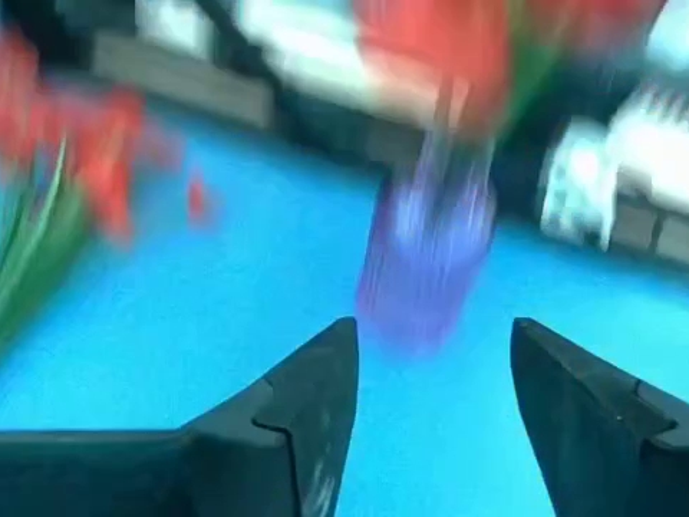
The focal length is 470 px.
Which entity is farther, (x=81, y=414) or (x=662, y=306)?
(x=662, y=306)

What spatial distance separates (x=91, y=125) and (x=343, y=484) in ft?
0.834

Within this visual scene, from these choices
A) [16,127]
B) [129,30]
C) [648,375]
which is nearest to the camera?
[648,375]

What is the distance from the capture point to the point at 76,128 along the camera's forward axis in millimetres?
297

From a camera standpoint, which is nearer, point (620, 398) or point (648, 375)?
point (620, 398)

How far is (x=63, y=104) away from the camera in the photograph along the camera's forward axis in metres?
0.302

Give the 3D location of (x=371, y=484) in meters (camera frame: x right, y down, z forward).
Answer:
(0.014, 0.113, 0.230)

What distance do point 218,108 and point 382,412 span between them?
25.6 centimetres

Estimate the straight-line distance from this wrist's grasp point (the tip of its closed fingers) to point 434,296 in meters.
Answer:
0.125

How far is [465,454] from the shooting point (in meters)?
0.239

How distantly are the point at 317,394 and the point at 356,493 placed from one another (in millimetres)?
185

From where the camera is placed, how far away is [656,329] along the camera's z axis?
283 mm

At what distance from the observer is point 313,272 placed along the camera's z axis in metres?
0.300

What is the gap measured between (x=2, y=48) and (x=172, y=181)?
150 millimetres

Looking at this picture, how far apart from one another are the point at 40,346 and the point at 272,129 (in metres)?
0.202

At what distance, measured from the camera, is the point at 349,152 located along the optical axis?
0.343m

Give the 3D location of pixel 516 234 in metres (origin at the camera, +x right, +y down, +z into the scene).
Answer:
(0.124, -0.017, 0.322)

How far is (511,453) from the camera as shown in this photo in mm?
239

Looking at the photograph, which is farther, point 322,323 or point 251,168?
point 251,168

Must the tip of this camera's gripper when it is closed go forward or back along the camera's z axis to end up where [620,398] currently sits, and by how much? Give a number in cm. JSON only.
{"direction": "back", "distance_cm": 4.4}

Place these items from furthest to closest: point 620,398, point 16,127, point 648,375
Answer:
1. point 16,127
2. point 648,375
3. point 620,398

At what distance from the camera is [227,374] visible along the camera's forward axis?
0.856 ft

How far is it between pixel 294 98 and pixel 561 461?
0.300 metres

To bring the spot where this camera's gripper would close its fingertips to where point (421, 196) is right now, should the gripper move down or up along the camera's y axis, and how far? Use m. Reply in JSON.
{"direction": "up", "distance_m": 0.047}

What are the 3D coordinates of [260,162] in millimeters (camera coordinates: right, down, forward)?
(-61, -70, 351)

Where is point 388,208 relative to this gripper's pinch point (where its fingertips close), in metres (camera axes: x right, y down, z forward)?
(-0.002, -0.042, 0.106)

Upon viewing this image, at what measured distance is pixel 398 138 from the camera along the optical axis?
34.8 cm
